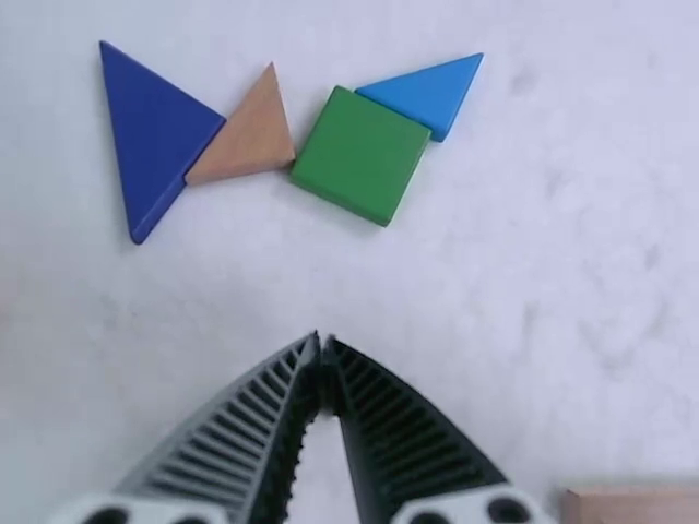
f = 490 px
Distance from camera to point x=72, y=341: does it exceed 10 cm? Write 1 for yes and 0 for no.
1
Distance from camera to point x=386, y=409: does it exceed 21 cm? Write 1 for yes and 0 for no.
0
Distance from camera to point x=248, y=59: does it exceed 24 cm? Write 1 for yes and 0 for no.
0
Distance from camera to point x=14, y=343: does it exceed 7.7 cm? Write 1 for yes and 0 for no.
1
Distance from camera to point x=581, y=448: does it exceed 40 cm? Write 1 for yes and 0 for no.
0
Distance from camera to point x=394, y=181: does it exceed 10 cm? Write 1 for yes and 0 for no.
1
